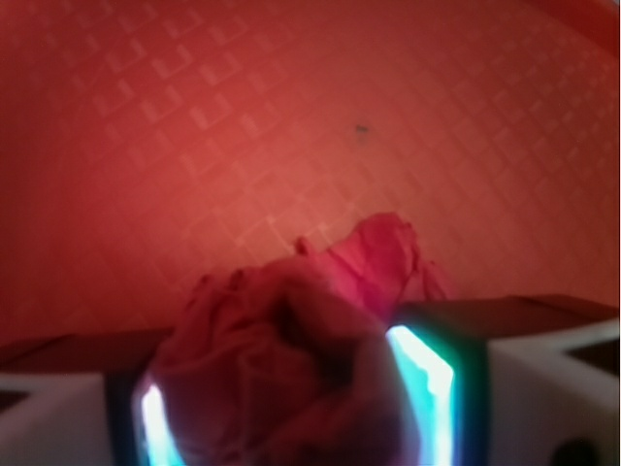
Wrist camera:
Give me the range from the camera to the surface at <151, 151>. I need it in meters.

Around 0.087 meters.

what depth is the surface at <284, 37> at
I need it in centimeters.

It's roughly 9.5 centimeters from the lens.

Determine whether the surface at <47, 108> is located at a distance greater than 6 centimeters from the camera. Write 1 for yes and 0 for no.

1

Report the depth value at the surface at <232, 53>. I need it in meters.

The depth is 0.093 meters.

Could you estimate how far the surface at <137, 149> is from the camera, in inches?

Roughly 3.4 inches.

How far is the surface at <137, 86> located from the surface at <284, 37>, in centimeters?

Estimated: 4.6 centimeters.

